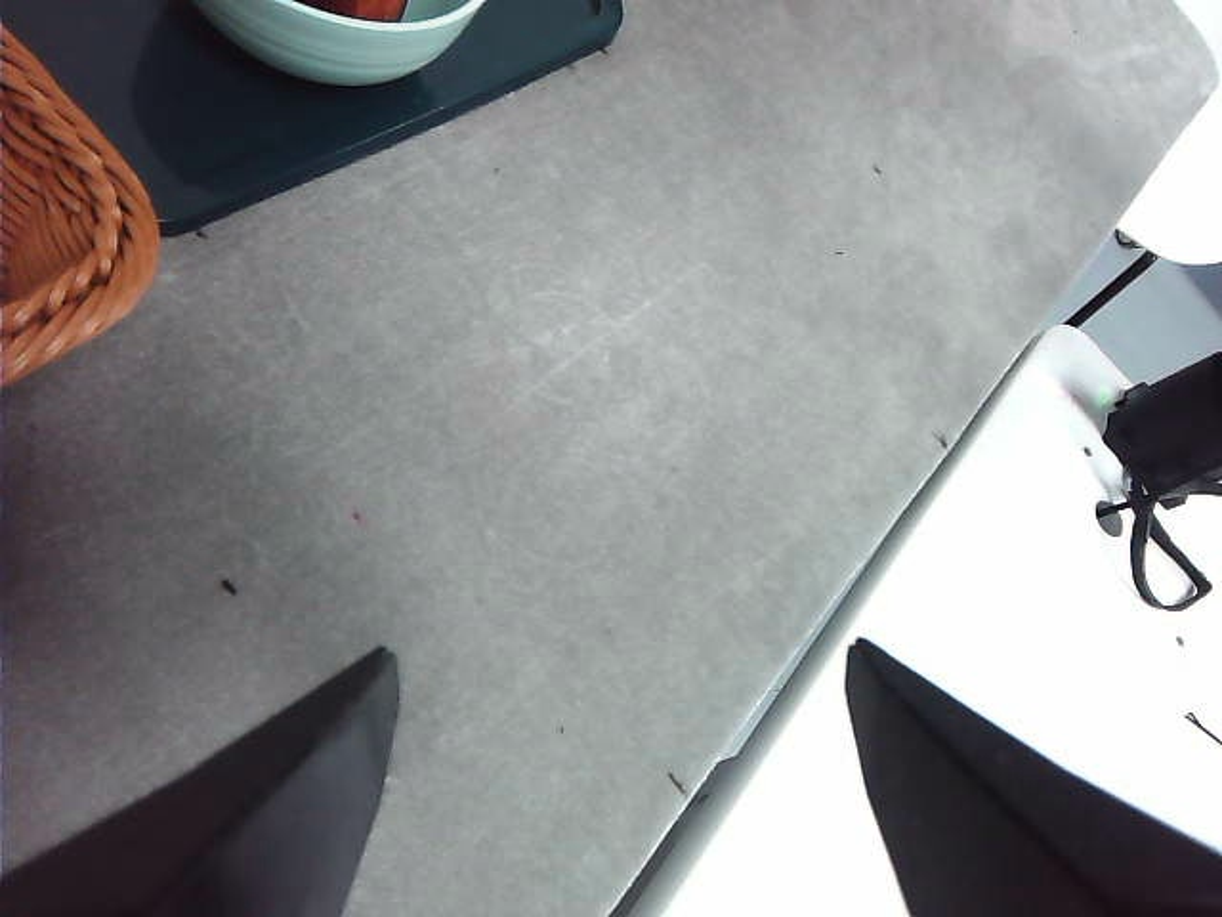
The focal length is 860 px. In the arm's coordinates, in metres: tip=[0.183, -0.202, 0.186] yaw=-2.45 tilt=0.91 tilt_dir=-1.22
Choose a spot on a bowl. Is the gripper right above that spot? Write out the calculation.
Bowl: pixel (335, 48)
Going straight down, the gripper lands at: (411, 800)
Gap right in the picture ≈ -0.062 m
Gap up in the picture ≈ 0.226 m
Picture right, in the arm's axes = (cos(yaw), sin(yaw)) = (cos(-2.45), sin(-2.45)) = (-0.770, -0.638)
Picture up, in the arm's axes = (-sin(yaw), cos(yaw)) = (0.638, -0.770)
Move = gap right × picture right + gap up × picture up = -0.062 × (-0.770, -0.638) + 0.226 × (0.638, -0.770) = (0.192, -0.134) m
Target = tip + move = (0.183, -0.202) + (0.192, -0.134) = (0.375, -0.336) m
Length of the move = √(0.192² + (-0.134)²) = 0.234 m
Lined up (within 0.02 m)? 0.234 ≥ 0.02, so no
